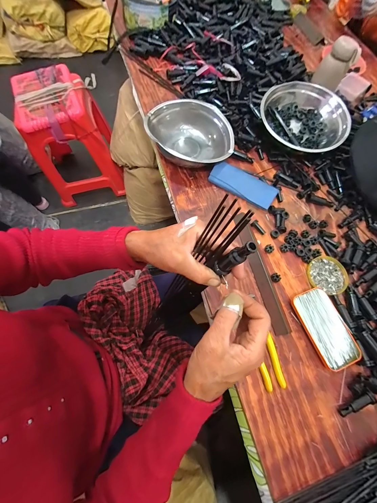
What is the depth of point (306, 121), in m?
0.532
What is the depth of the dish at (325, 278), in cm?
48.4
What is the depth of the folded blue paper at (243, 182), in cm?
53.3
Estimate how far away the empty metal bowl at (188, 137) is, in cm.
55.8
